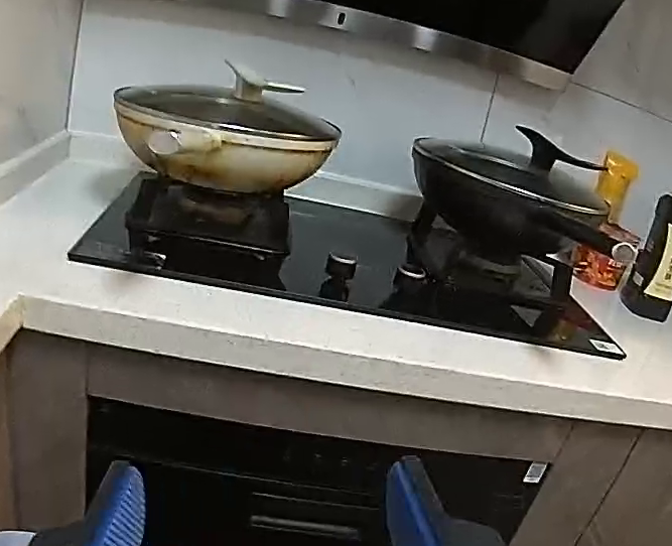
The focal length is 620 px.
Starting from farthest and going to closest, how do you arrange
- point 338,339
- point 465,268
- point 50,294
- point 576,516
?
point 465,268, point 576,516, point 338,339, point 50,294

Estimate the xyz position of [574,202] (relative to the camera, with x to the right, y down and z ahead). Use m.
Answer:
(0.332, -0.099, 0.812)

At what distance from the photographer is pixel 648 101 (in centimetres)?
117.8

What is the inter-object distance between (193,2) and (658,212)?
0.909 m

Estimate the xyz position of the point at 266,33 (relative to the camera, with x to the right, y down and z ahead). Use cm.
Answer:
(-11.8, -43.7, 106.8)

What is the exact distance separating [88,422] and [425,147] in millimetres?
608

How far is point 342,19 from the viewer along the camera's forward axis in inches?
40.15

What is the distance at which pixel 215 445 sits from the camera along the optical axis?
27.37 inches

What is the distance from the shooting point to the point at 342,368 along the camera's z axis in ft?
2.139

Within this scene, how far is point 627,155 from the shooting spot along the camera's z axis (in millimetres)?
1218

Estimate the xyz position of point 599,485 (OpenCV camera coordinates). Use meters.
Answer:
(0.379, 0.289, 0.782)

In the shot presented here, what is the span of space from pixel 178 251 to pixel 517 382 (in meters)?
0.446

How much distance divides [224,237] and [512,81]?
26.49 inches

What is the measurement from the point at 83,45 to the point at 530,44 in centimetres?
81.9

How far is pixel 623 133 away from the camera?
3.937 feet

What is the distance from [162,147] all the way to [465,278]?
47.6 centimetres

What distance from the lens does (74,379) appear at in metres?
0.642

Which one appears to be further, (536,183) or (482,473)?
(536,183)

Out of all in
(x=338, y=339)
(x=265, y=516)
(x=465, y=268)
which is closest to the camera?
(x=338, y=339)

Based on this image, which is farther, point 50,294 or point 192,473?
point 192,473

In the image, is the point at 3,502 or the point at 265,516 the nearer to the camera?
the point at 3,502

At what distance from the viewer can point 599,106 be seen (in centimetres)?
117.5

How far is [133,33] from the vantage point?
40.98 inches
